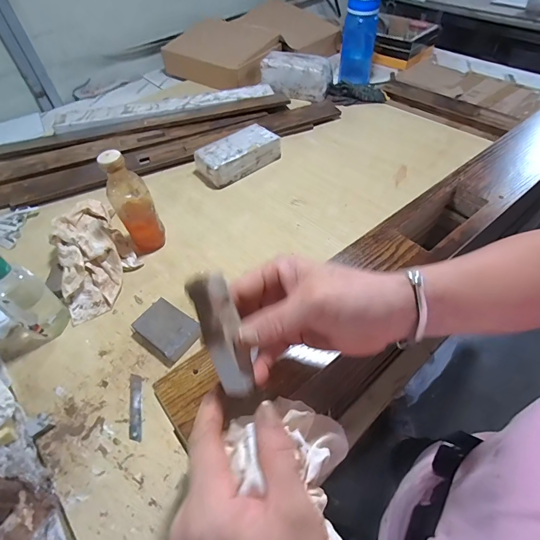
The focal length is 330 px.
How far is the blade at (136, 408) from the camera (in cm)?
49.3
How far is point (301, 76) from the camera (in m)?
1.026
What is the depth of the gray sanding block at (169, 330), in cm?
55.6
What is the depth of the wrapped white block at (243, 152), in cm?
83.9
